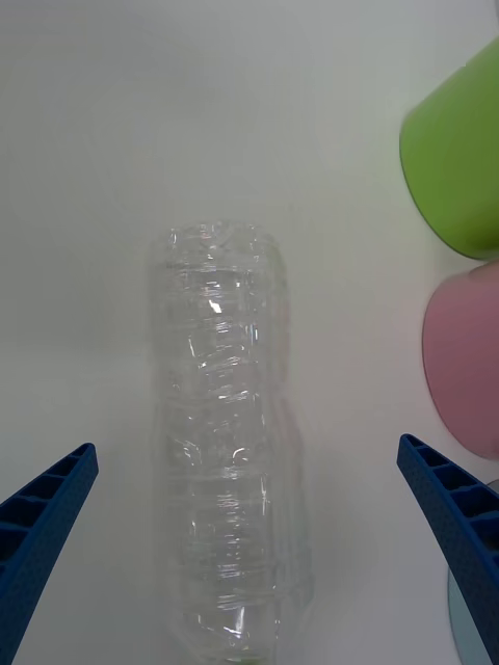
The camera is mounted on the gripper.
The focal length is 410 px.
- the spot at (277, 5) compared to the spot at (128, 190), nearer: the spot at (128, 190)
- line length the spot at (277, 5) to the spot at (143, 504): 348 mm
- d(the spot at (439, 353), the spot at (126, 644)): 249 mm
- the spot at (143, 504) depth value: 190 mm
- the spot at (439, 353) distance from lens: 285 mm
